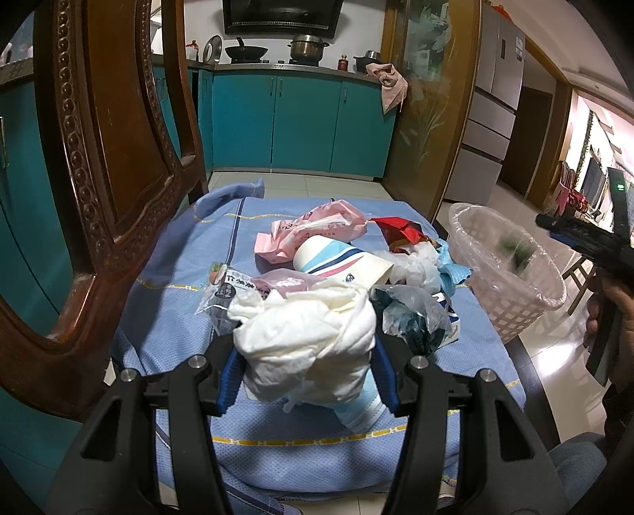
more distant: the spot at (119, 279) or the crumpled white tissue wad - the spot at (119, 279)
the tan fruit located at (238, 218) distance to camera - no tan fruit in view
range to the spot at (451, 142) - 0.93 m
the blue tablecloth located at (178, 269) distance from lens - 0.27 m
more remote of the spot at (392, 307) and the basket - the basket
